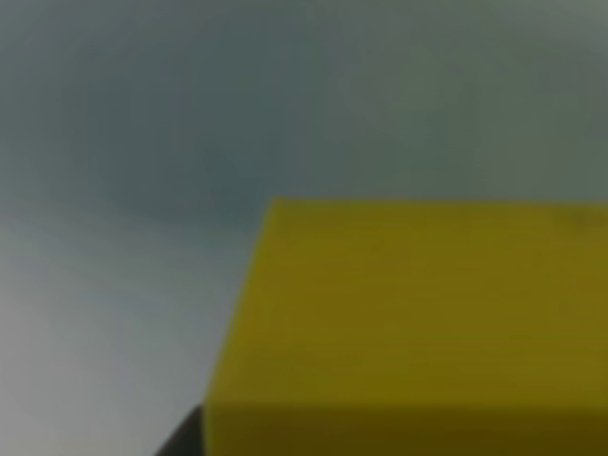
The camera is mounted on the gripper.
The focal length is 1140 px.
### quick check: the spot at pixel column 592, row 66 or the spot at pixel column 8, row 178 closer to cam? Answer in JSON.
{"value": "spot at pixel column 592, row 66"}

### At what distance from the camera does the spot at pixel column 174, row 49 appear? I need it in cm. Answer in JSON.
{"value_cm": 18.0}

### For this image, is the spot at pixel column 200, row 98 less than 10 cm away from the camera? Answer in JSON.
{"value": false}

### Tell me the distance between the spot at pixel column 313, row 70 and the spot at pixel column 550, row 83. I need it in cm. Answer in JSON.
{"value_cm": 3.7}

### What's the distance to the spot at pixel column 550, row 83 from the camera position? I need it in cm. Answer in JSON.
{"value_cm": 17.1}

